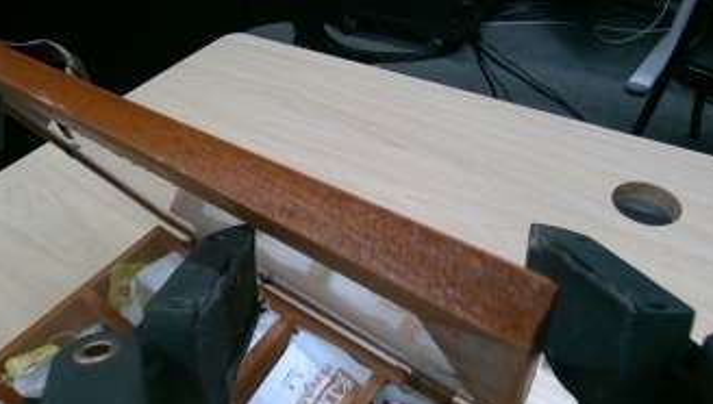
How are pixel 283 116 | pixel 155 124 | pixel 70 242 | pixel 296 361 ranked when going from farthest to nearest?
pixel 283 116 → pixel 70 242 → pixel 296 361 → pixel 155 124

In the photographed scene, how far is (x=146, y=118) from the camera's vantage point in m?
0.116

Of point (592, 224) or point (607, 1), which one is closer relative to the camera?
point (592, 224)

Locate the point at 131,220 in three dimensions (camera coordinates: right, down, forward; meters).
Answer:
(-0.196, 0.016, 0.408)

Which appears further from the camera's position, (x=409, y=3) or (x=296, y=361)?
(x=409, y=3)

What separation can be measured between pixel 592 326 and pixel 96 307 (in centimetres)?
28.8

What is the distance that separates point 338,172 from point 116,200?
0.672ft

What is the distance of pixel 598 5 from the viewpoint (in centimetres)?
167.4

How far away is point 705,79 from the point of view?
0.874 m

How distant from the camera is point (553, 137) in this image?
441 mm

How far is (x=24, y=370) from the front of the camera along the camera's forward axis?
0.261 metres

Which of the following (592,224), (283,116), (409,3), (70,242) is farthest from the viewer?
(409,3)

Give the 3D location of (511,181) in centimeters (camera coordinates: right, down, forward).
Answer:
(13.2, -1.7, 40.5)

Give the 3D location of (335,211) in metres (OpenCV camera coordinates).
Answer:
(-0.004, 0.002, 0.084)

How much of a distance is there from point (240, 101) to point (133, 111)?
42.6 centimetres

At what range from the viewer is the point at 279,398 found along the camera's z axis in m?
0.243

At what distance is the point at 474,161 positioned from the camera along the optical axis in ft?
1.400

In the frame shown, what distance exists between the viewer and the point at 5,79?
0.155 meters

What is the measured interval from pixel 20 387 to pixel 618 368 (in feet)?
0.967

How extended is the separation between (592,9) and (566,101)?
1.386 ft

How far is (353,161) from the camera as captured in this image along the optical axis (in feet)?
1.438

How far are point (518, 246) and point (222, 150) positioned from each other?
298 mm

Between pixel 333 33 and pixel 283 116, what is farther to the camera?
pixel 333 33
